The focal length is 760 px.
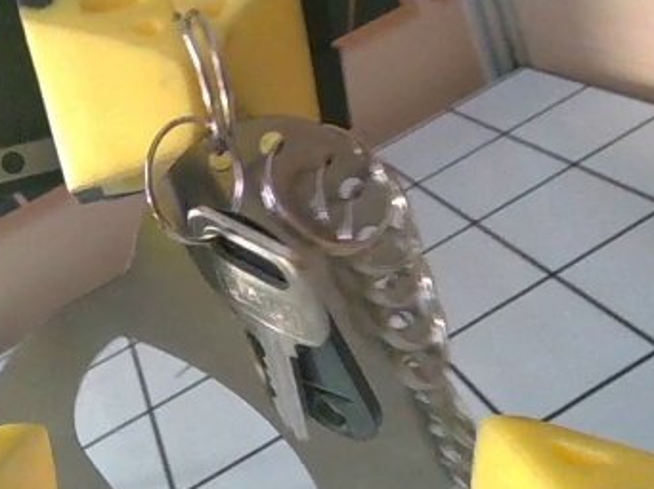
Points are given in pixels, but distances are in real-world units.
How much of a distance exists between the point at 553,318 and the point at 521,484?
455 millimetres

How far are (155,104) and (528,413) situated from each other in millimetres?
396

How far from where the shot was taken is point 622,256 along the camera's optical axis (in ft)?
1.779

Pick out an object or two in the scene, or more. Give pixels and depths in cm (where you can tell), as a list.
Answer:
- ring (201, 79)
- dark key (339, 388): 12.3 cm
- silvery key (272, 285): 11.2 cm

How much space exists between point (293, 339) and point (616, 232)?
0.498 meters

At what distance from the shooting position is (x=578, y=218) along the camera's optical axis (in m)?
0.594

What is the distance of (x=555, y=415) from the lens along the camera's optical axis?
1.500ft

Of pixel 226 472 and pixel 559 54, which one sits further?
pixel 559 54

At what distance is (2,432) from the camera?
0.277 feet

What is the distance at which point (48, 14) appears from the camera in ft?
0.397

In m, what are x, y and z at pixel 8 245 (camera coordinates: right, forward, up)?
(-0.330, 0.755, -0.002)

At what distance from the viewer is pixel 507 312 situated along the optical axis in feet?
1.768

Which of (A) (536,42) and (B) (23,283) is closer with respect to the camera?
(B) (23,283)

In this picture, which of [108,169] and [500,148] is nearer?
[108,169]

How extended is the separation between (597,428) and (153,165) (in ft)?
1.255

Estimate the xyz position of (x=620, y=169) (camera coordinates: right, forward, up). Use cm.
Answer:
(23.2, 62.4, 6.1)

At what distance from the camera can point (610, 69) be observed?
0.749 metres

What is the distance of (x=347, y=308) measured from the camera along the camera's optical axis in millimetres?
118
